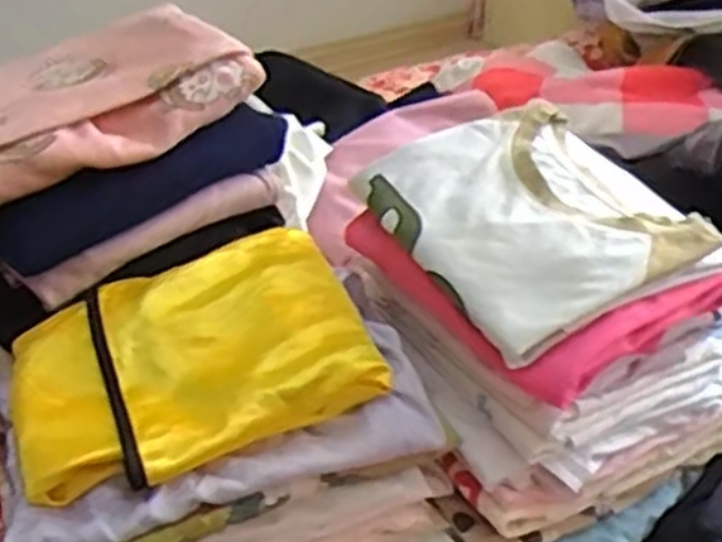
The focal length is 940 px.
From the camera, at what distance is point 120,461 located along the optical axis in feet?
1.863

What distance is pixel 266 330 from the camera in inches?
24.39

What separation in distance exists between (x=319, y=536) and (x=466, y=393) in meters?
0.140

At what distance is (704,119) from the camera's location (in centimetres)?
122.0

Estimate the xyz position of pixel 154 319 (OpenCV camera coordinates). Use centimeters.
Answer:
(-13.7, 3.2, 62.9)

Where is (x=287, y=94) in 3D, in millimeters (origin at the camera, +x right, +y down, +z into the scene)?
(-102, -243, 1301)

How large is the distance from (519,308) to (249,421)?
17.9cm

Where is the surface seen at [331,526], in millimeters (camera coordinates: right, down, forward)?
(-19, 165, 612)

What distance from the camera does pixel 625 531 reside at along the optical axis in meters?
0.682

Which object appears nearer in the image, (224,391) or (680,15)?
(224,391)

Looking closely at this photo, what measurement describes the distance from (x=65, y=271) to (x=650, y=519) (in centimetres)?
47.3

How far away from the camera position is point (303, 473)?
0.576m

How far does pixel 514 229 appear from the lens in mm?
621

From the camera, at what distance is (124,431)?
0.579 m

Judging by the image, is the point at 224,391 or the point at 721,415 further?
the point at 721,415

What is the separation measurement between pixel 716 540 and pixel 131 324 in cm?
42.5

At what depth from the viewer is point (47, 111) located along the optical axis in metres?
0.716

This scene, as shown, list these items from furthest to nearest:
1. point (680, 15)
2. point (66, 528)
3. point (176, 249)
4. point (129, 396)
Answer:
1. point (680, 15)
2. point (176, 249)
3. point (129, 396)
4. point (66, 528)

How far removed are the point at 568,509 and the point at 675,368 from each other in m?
0.121

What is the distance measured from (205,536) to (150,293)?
17.2cm

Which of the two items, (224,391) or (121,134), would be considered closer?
(224,391)

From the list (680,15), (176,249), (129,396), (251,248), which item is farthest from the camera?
(680,15)

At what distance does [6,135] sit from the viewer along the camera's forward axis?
68.4 centimetres
